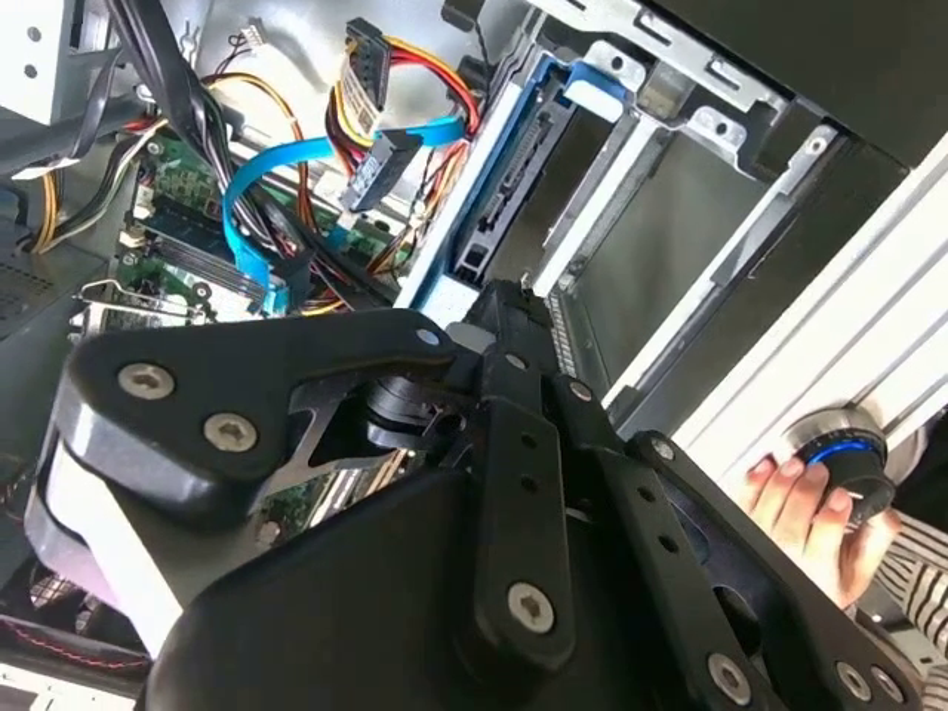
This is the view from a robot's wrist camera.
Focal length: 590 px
<question>What does the black connector near (393,151) measure lengthwise, in millimeters?</question>
<answer>24 mm</answer>
<question>If I'm looking through this camera, how far away is the black connector near (393,151), in millimeters?</question>
<answer>144 mm</answer>
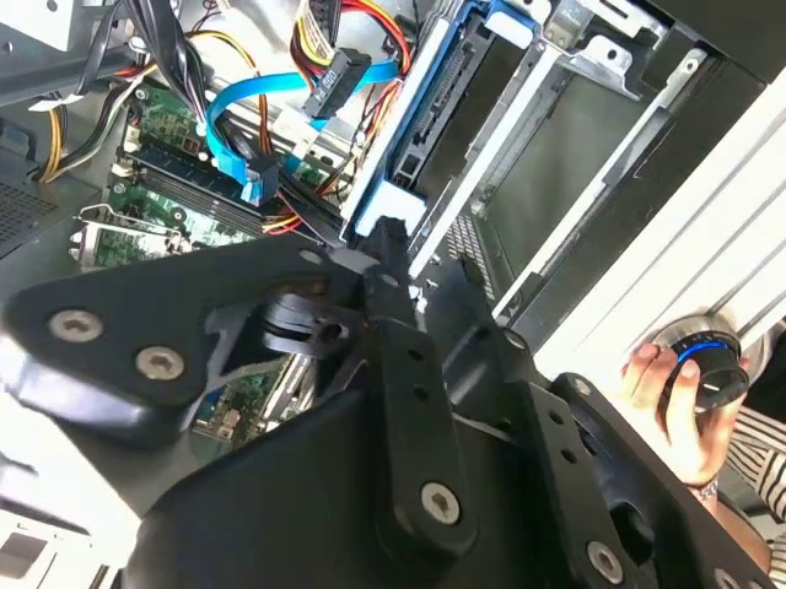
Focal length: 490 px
<question>If I'm looking through this camera, how far away is the black connector near (350,64), in millimeters?</question>
<answer>147 mm</answer>
